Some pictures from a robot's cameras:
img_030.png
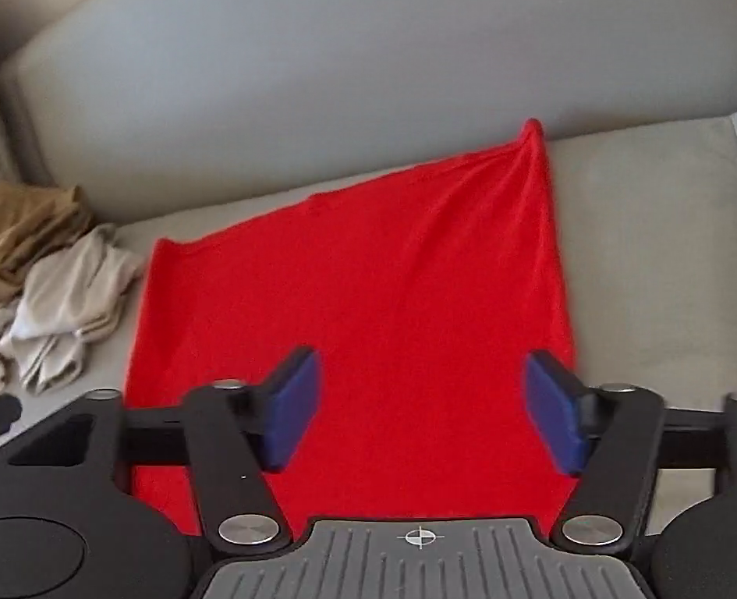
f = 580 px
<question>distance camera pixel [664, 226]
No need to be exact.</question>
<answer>It's about 13 inches away.</answer>
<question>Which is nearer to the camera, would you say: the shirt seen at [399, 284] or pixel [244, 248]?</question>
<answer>The nearer one is the shirt seen at [399, 284].</answer>
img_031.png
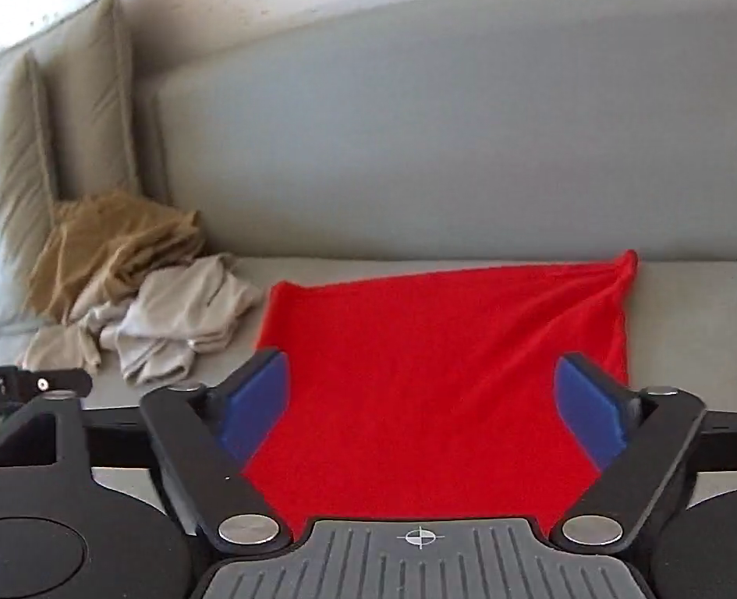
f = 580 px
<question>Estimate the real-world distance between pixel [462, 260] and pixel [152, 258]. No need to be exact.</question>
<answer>16 inches or so.</answer>
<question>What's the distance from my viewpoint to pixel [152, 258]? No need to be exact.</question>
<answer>Pixel [152, 258] sits about 30 inches away.</answer>
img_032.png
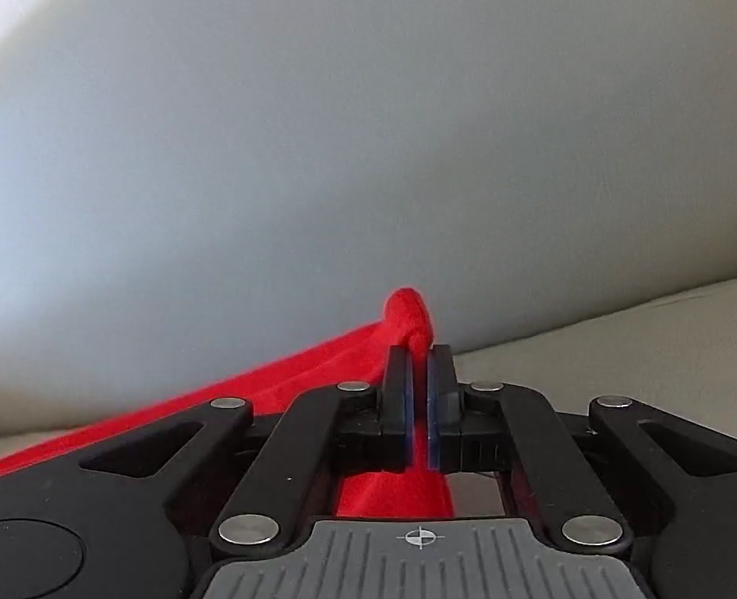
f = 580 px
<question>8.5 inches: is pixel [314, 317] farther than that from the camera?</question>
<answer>yep</answer>
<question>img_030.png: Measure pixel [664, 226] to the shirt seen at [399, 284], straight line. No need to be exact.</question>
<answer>My estimate is 7 inches.</answer>
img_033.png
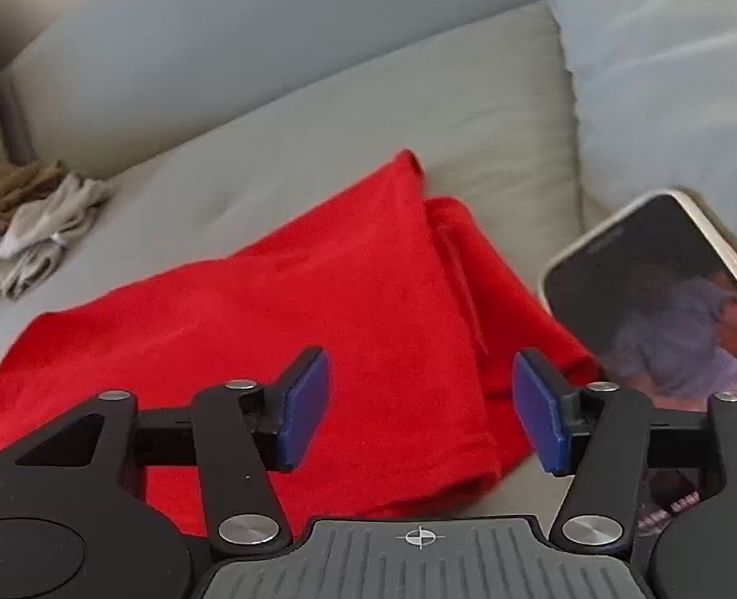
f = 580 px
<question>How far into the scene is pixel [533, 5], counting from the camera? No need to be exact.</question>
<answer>Approximately 20 inches.</answer>
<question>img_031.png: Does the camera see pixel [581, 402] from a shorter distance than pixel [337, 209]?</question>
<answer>yep</answer>
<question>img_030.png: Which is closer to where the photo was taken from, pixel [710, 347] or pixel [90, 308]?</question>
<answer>Pretty sure it's pixel [710, 347].</answer>
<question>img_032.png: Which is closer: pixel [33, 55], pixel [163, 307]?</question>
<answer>I'd say pixel [33, 55].</answer>
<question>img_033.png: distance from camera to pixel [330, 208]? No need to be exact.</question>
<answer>15 inches.</answer>
